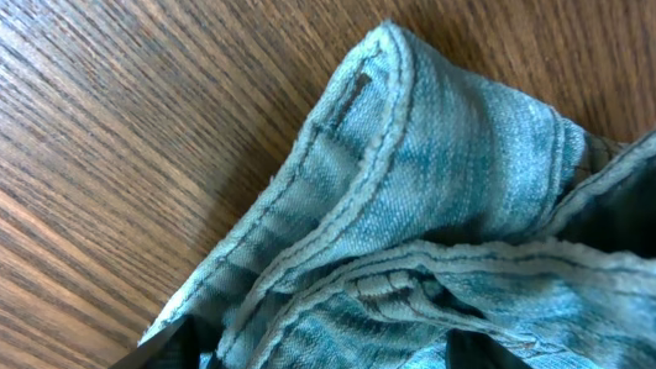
The point at (429, 223) lies at roughly 79 millimetres from the camera.
The point at (413, 326) lies at roughly 89 millimetres from the camera.
The point at (478, 199) lies at roughly 79 millimetres from the camera.
The point at (389, 88) lies at roughly 69 millimetres from the camera.
